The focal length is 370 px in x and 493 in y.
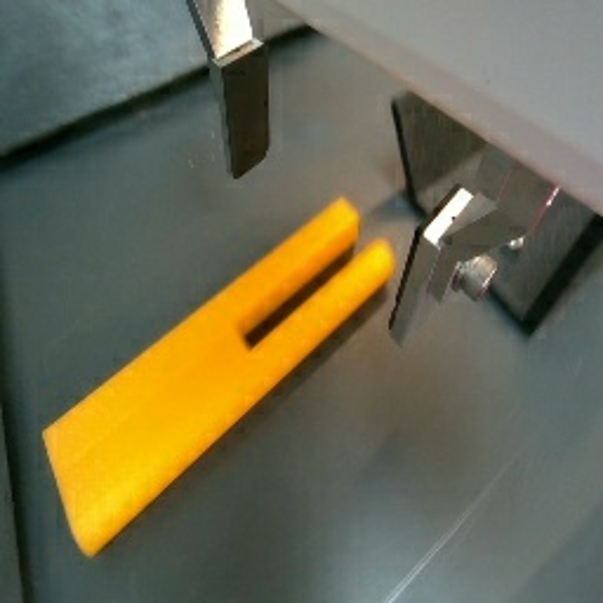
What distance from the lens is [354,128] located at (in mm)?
239

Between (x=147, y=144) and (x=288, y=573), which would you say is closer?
(x=288, y=573)

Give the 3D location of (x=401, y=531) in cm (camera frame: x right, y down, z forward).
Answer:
(3.9, 6.2, 13.4)

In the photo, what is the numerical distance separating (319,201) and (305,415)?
97 mm

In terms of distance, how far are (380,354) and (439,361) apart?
2.6 cm

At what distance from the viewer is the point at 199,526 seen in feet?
0.441

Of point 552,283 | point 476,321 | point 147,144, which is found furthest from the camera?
point 147,144

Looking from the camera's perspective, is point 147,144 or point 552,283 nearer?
point 552,283

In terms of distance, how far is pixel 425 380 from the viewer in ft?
0.528

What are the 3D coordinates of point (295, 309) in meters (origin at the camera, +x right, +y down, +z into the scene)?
(0.001, 0.002, 0.176)

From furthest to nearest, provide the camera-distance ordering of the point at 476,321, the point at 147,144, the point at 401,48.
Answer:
the point at 147,144 > the point at 476,321 > the point at 401,48

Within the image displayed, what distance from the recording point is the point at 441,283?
0.102 m

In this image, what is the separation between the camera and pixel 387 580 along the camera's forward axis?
127 mm

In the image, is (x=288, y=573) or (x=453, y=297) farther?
(x=453, y=297)

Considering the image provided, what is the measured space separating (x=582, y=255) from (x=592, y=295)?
0.062 meters

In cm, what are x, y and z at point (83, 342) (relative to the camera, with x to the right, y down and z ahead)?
(-9.7, 1.3, 16.8)

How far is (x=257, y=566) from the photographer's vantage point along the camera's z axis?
129 mm

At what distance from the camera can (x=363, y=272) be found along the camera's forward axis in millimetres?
168

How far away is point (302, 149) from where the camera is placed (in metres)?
0.229

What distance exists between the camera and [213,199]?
209 millimetres

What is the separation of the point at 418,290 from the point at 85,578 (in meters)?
0.133

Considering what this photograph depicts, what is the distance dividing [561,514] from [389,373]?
0.241ft

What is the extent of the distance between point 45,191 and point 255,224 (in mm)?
124
